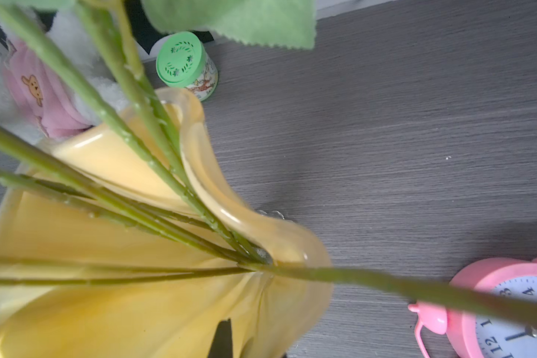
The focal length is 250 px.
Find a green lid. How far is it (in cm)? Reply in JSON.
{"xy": [182, 58], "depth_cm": 32.1}
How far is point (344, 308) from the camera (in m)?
0.27
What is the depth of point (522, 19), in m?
0.26
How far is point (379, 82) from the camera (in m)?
0.29
